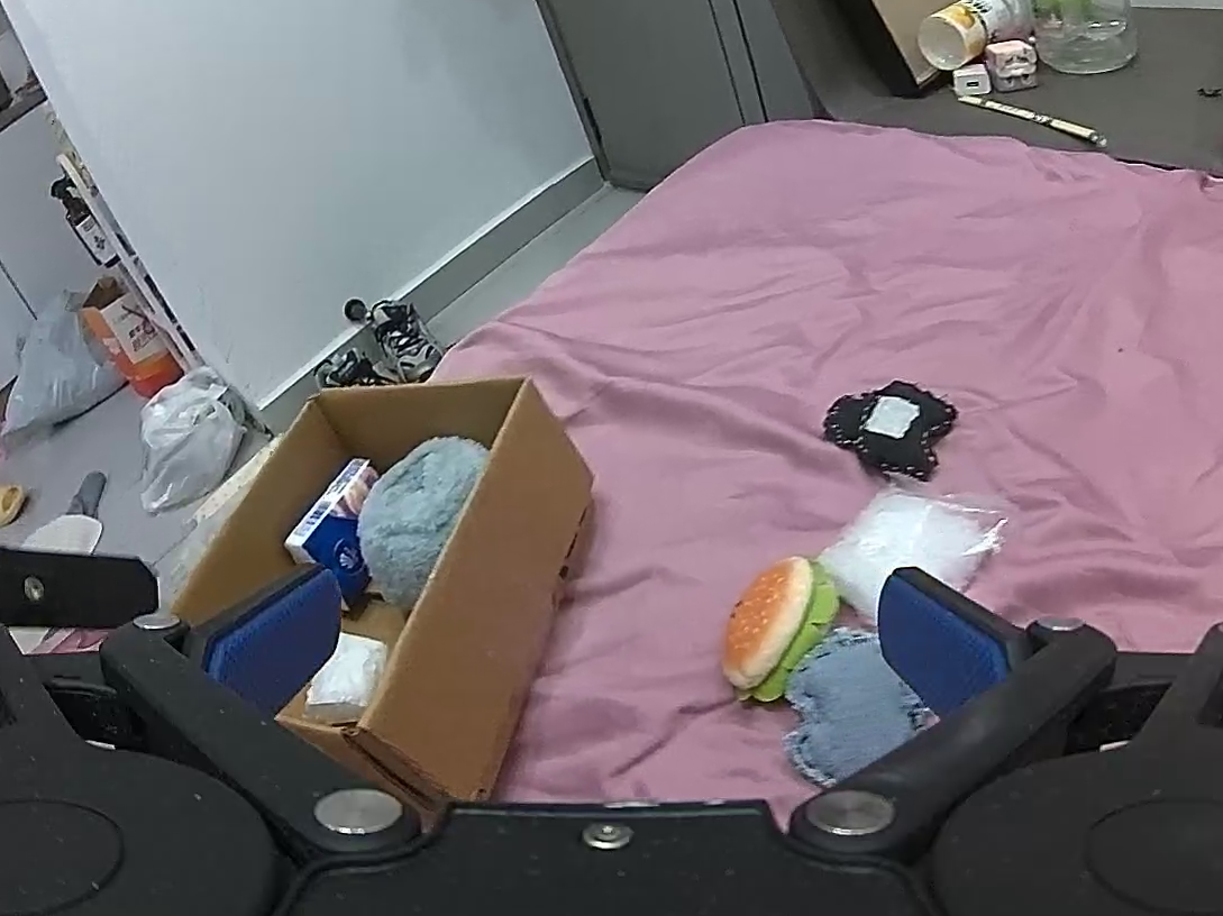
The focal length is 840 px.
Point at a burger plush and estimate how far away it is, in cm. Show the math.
Pixel: (786, 604)
Endpoints: (733, 685), (817, 566)
Apparent size = √((817 - 733)² + (685 - 566)²) = 146 px
Real size ≈ 6.0 cm
Depth = focal length · real size / apparent size = 840 · 6.0 / 146 = 34.5 cm
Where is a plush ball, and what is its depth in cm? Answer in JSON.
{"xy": [412, 509], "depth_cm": 39.8}
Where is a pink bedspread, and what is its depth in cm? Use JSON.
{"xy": [1142, 346], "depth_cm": 39.4}
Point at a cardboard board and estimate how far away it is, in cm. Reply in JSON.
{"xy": [437, 726], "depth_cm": 30.6}
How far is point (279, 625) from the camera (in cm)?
10.8
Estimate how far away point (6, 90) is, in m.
2.01
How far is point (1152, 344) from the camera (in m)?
0.39
